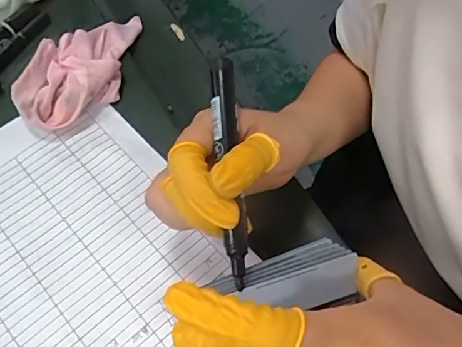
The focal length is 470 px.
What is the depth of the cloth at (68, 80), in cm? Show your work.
Opposite edges: (21, 116), (139, 16)
Actual size parallel to the image plane: about 13.0 cm
Size in the image = sqrt((139 - 21)^2 + (116 - 16)^2) = 155 px
Distance from the camera = focal length * actual size / size in the image = 470 * 13.0 / 155 = 39.4 cm
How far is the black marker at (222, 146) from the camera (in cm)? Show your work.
Opposite edges: (219, 56), (240, 291)
Actual size parallel to the image plane: about 12.7 cm
Size in the image = sqrt((240 - 219)^2 + (291 - 56)^2) = 236 px
Distance from the camera = focal length * actual size / size in the image = 470 * 12.7 / 236 = 25.3 cm
